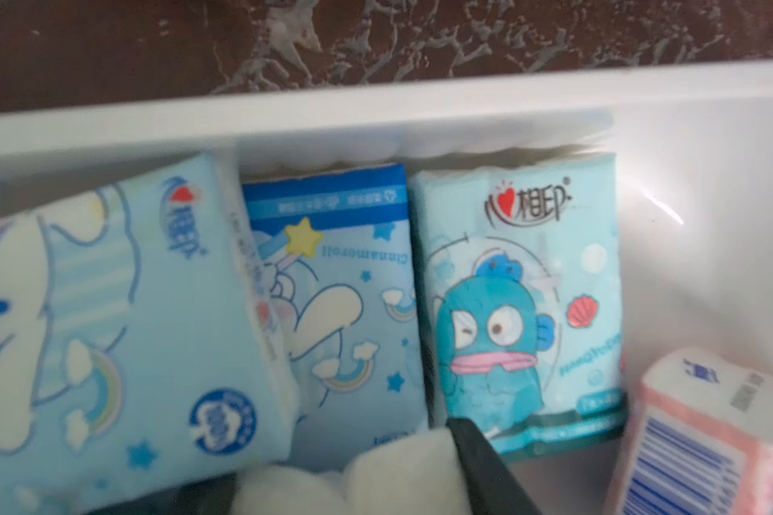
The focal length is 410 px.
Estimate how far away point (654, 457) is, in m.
0.097
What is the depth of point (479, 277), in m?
0.101
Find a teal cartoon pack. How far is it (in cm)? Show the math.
Pixel: (55, 354)
Opposite edges: (11, 216), (97, 507)
Span in the image = √((97 − 11)² + (507 − 216)²) = 303 px
Real span ≈ 5.0 cm
Distance = focal length × real span ÷ span in the image = 410 × 5.0 ÷ 303 = 6.8 cm
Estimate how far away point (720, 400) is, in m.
0.095
